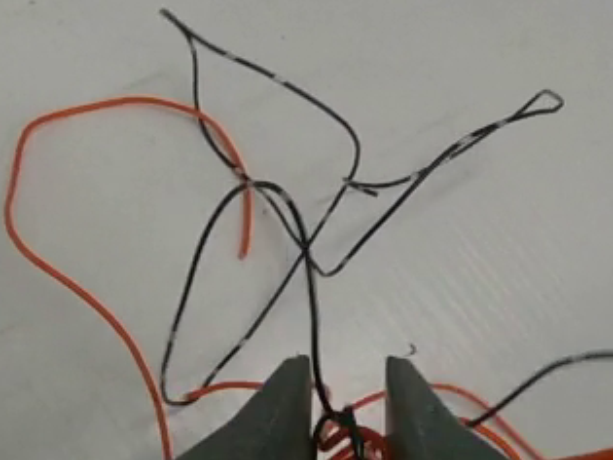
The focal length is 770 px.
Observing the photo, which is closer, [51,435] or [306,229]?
[51,435]

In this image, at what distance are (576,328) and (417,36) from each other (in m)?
0.12

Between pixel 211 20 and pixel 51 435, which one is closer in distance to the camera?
pixel 51 435

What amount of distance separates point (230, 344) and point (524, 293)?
0.11 metres

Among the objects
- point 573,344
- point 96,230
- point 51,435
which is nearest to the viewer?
point 51,435

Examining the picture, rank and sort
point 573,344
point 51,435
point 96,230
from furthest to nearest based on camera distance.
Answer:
point 573,344 > point 96,230 > point 51,435

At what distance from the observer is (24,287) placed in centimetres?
22.3

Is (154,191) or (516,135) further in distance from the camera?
(516,135)

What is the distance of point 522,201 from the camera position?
280mm

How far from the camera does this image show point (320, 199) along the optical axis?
10.18 inches

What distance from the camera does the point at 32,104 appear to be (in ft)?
0.80

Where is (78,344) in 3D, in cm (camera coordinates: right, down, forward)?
(-6.5, 3.3, 22.1)

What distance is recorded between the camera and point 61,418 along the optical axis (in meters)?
0.21

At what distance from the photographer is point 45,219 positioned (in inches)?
9.14

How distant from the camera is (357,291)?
0.817 ft

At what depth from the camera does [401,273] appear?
25.6cm

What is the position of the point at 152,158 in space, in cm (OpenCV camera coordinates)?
(-4.9, -2.2, 24.9)

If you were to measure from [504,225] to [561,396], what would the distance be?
6.4 cm

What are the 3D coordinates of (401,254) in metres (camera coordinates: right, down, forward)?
(0.033, 0.008, 0.259)

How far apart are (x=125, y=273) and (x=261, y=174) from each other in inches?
2.21

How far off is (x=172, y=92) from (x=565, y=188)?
14.8 cm

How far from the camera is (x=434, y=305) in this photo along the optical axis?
0.26m

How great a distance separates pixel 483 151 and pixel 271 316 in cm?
10.6
